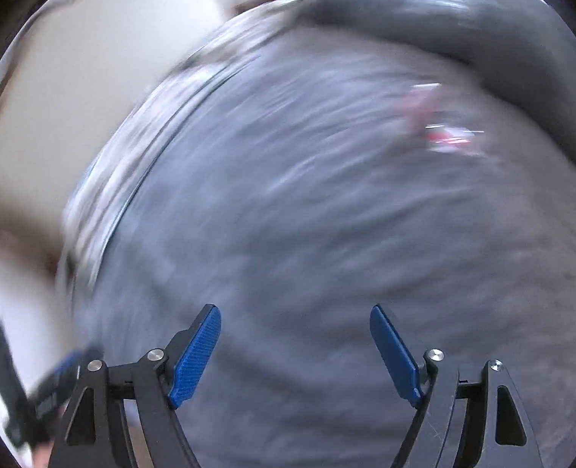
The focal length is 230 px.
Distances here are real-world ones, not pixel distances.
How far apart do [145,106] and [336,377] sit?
0.722m

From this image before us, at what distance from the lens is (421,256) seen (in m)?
0.199

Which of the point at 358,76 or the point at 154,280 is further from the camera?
the point at 358,76

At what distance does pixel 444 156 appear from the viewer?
241 mm

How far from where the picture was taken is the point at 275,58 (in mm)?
524

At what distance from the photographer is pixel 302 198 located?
268 millimetres

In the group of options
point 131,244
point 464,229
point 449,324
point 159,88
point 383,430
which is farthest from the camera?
point 159,88

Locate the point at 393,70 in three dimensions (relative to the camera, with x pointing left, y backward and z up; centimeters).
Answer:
(-21.6, -36.1, 34.5)

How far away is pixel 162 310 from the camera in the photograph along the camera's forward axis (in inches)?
9.98

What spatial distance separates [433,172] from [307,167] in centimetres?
16.0

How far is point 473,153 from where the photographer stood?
23.1 cm

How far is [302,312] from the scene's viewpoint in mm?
208

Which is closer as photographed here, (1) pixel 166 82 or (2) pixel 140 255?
(2) pixel 140 255

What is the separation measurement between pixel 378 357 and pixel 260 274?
142 millimetres

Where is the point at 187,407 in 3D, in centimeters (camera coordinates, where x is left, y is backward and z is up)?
(11.3, -18.8, -19.0)

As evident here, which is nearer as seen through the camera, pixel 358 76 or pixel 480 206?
pixel 480 206

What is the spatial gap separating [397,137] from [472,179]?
0.380 ft

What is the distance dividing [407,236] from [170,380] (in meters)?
0.225

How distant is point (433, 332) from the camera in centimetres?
16.3

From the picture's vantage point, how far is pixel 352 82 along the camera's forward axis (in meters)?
0.366

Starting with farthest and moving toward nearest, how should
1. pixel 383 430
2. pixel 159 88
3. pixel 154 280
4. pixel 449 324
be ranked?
pixel 159 88, pixel 154 280, pixel 449 324, pixel 383 430

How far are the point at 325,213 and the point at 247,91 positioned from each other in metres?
0.394

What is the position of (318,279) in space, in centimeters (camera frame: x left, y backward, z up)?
(-2.9, -21.8, -4.4)
